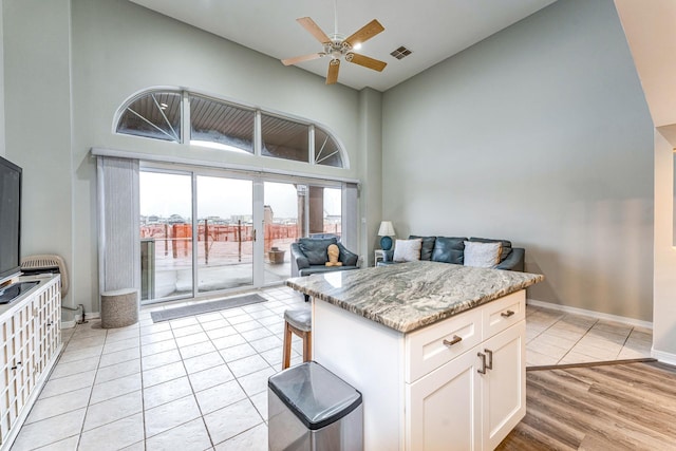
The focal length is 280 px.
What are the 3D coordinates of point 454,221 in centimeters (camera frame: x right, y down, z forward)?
(205, -7, 489)

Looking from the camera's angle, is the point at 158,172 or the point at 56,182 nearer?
the point at 56,182

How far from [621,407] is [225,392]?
8.84 ft

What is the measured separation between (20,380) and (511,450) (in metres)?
2.90

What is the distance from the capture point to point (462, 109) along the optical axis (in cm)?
478

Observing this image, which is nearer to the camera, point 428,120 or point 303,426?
point 303,426

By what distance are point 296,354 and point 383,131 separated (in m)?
5.15

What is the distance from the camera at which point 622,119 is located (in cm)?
321

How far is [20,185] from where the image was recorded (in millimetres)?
2289

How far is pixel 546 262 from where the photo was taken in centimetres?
380

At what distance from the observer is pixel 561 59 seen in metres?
3.66

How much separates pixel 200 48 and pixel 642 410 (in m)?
6.15

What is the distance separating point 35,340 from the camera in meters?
2.00

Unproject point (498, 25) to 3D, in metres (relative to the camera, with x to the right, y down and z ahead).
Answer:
(2.38, -2.97, 4.14)

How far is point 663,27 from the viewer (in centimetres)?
135

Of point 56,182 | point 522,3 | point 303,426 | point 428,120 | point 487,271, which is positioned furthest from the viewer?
point 428,120

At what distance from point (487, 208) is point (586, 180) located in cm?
124

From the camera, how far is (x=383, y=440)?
3.53ft

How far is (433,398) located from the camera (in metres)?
1.09

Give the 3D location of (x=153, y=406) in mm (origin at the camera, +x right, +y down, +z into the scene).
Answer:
(-1249, 1224, 1885)

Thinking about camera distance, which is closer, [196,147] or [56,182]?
[56,182]

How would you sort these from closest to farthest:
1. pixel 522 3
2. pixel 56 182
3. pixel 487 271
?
pixel 487 271 → pixel 56 182 → pixel 522 3

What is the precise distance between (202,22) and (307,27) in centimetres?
250
